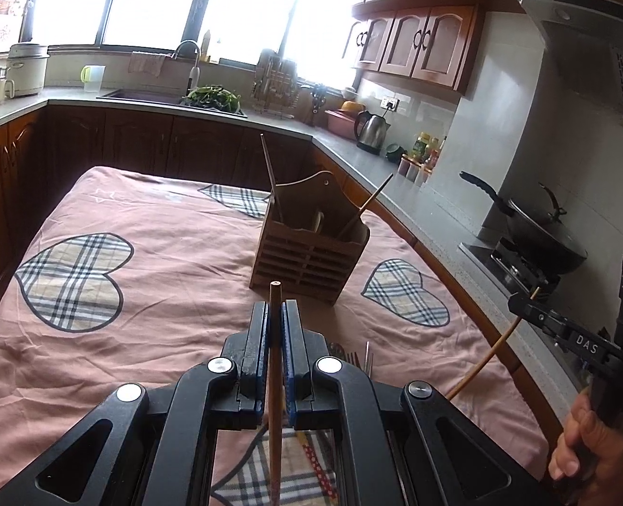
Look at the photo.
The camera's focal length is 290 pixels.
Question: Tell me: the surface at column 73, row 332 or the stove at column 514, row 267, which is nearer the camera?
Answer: The surface at column 73, row 332

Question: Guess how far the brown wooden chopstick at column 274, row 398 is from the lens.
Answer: Approximately 4.3 inches

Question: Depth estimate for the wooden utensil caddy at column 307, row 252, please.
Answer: Approximately 16.4 inches

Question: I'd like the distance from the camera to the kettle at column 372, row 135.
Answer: Approximately 62.5 inches

